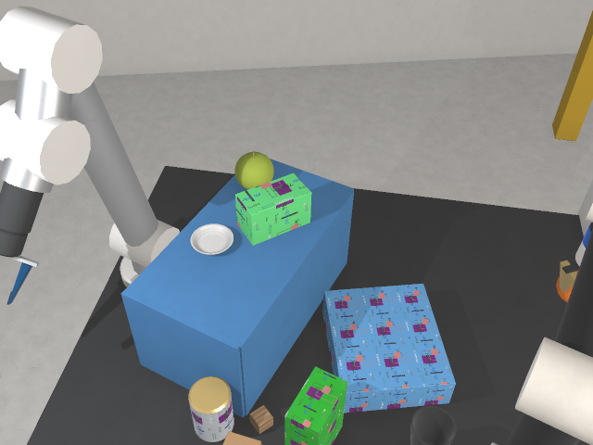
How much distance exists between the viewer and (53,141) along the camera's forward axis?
947mm

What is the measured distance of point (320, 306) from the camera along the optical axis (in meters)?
1.40

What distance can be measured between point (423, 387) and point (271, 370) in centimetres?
29.3

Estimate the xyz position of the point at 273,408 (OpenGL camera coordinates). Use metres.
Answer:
(-0.043, -0.354, -1.224)

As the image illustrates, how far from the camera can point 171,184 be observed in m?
1.69

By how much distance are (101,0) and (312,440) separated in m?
3.07

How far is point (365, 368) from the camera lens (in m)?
1.21

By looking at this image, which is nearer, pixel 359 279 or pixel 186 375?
pixel 186 375

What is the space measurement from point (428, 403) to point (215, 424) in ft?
1.34

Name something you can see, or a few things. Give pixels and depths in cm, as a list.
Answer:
- can (211, 408): 110.1 cm
- cube (261, 419): 117.3 cm

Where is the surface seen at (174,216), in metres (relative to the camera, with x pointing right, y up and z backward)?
(-0.303, 0.015, -1.598)

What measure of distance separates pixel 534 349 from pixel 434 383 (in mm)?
278

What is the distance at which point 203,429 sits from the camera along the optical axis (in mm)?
1141

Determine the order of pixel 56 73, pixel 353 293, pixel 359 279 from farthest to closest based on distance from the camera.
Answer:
pixel 359 279 → pixel 353 293 → pixel 56 73

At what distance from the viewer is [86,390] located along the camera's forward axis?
1246 millimetres

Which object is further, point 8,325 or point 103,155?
point 8,325

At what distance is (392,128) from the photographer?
135.74 inches

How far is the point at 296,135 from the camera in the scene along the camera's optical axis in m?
3.39
